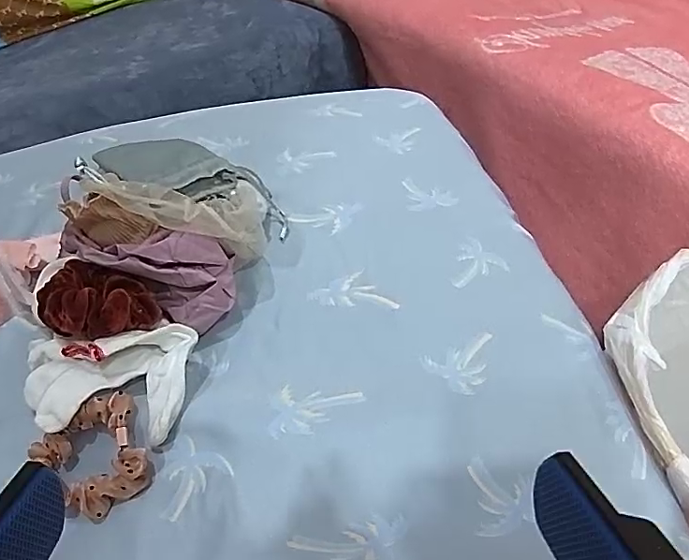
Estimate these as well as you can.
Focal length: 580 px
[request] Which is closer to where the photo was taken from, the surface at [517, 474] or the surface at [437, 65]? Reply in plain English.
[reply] The surface at [517, 474] is nearer.
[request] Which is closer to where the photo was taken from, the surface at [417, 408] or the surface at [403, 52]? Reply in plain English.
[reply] The surface at [417, 408] is nearer.
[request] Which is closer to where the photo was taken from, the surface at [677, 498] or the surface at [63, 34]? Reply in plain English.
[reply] The surface at [677, 498] is nearer.
